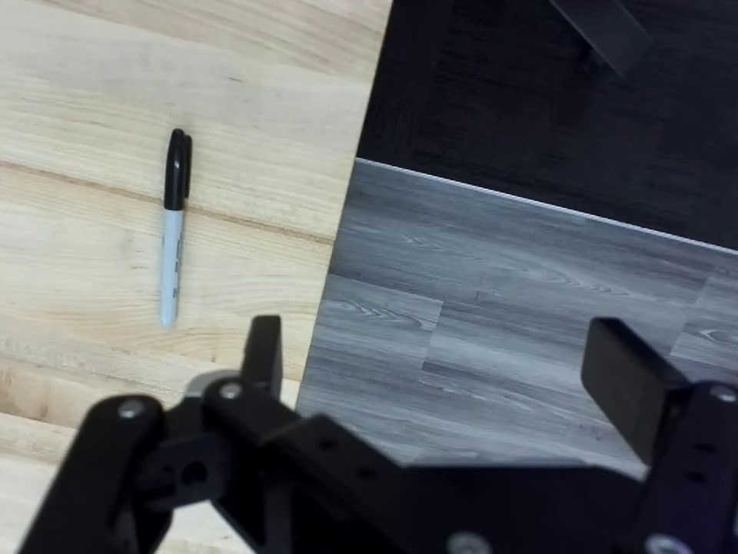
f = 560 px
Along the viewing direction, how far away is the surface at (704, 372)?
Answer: I'd estimate 1.425 m.
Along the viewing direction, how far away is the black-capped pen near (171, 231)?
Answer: I'd estimate 0.361 m.
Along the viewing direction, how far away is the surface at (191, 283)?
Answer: I'd estimate 0.384 m.
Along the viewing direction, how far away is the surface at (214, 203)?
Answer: I'd estimate 0.365 m.
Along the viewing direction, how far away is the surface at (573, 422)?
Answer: I'd estimate 1.473 m.
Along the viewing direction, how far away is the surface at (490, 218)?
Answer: I'd estimate 1.291 m.
